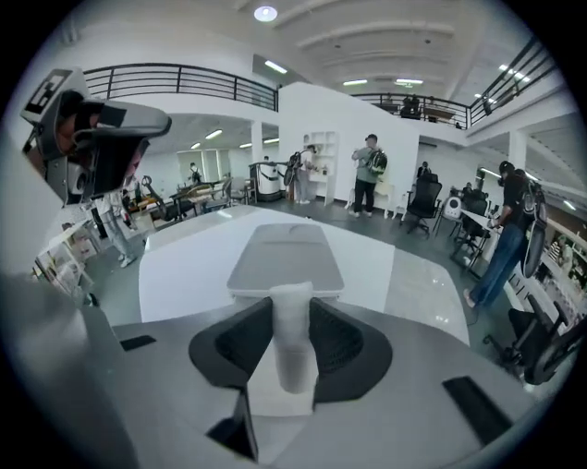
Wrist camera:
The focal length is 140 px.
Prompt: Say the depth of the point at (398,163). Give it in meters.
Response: ~2.413 m.

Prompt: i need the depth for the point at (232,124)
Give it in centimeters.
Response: ~354.2 cm.

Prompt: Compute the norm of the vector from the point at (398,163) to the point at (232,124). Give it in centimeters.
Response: ~483.5 cm.

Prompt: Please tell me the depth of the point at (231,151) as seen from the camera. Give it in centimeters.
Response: ~616.4 cm.

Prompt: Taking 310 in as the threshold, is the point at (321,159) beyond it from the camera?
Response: No.

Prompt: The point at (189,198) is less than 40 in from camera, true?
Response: No.

